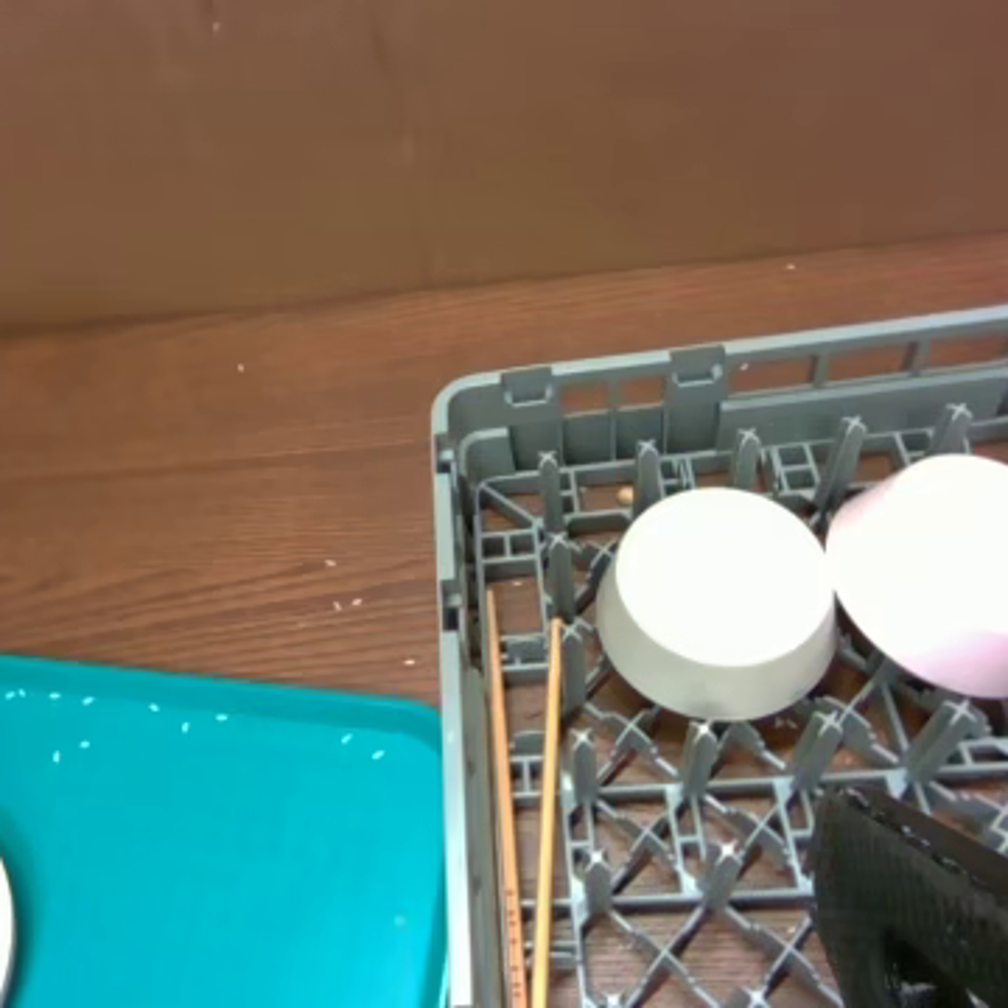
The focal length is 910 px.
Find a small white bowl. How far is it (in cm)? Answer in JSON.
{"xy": [718, 589], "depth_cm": 42.7}
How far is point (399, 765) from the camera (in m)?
0.51
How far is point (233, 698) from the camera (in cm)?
54.2
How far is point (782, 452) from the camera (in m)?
0.56
